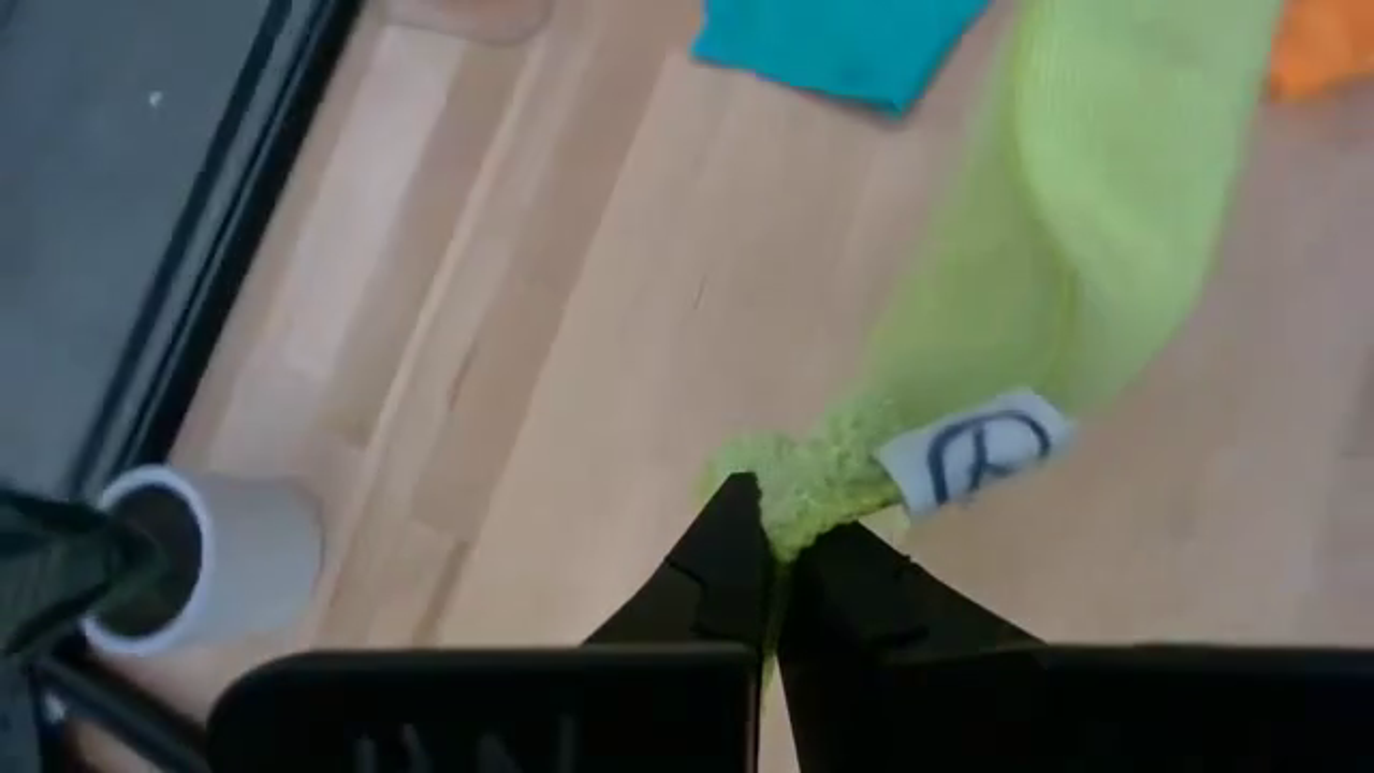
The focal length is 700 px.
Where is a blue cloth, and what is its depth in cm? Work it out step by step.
Position in the image: (851, 50)
Opposite edges: (698, 57), (943, 57)
Size in pixels = 943 - 698 = 245 px
Real size ≈ 13.9 cm
Distance from the camera = focal length · real size / size in pixels = 700 · 13.9 / 245 = 39.7 cm
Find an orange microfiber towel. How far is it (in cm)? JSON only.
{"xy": [1323, 46], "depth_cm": 31.2}
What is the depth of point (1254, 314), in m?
0.316
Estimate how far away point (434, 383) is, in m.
0.417
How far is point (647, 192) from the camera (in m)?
0.405
